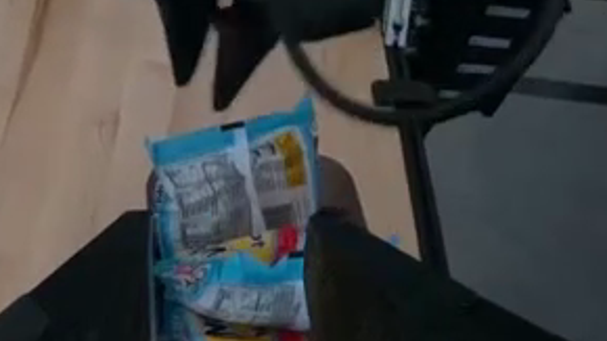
Need the farther of the spot at pixel x=599, y=59 and the blue packets at x=233, y=229 from the camera.

The spot at pixel x=599, y=59.

Need the farther of the spot at pixel x=369, y=220 and the spot at pixel x=568, y=275 from the camera.

The spot at pixel x=568, y=275.

Need the farther of the spot at pixel x=547, y=262 and the spot at pixel x=220, y=316 from the camera.

The spot at pixel x=547, y=262.

What's the distance to the spot at pixel x=323, y=134 from the camera position?

60.3 cm.

How far away from the viewer does the spot at pixel x=333, y=141 sit?

60.2 cm.

need distance the blue packets at x=233, y=229 to the spot at pixel x=568, y=275

140.0 cm.

